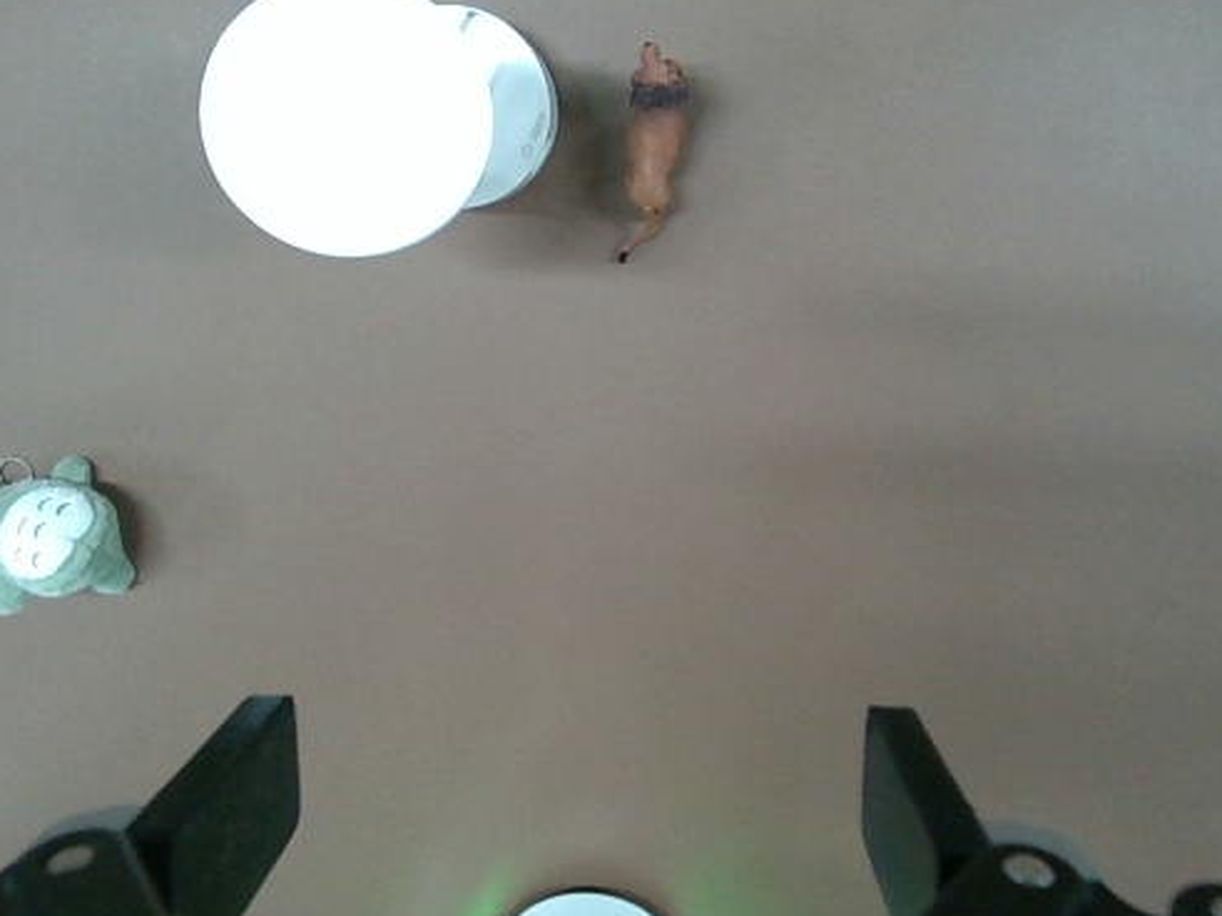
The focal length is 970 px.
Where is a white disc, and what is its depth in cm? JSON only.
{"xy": [344, 110], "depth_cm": 38.9}
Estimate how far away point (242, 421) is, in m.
0.655
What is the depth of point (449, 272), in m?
0.629
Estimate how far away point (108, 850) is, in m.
0.109
